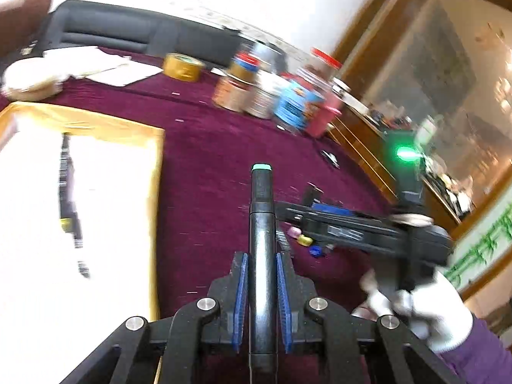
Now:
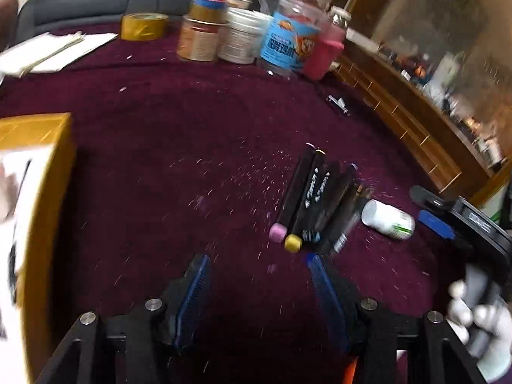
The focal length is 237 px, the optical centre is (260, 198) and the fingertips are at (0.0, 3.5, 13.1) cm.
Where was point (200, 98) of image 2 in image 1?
[234, 140]
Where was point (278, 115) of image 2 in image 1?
[288, 162]
